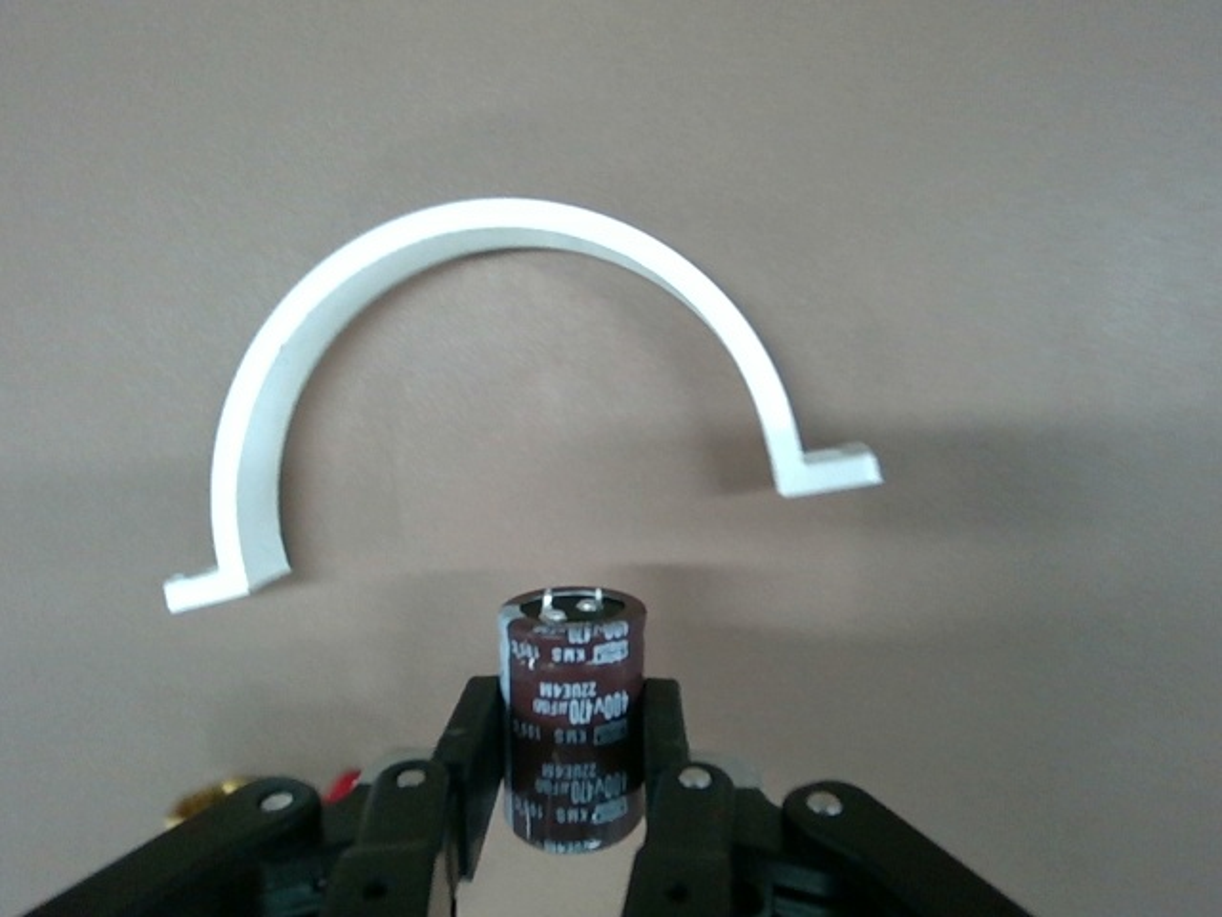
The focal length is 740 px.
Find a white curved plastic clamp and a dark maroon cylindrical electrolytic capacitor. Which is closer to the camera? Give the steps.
White curved plastic clamp: pixel (413, 243), depth ≈ 19.4 cm
Dark maroon cylindrical electrolytic capacitor: pixel (575, 639), depth ≈ 13.7 cm
Comparison: 13.7 < 19.4
Answer: dark maroon cylindrical electrolytic capacitor
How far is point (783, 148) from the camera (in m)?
0.205
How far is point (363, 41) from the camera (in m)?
0.211
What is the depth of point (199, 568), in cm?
23.0
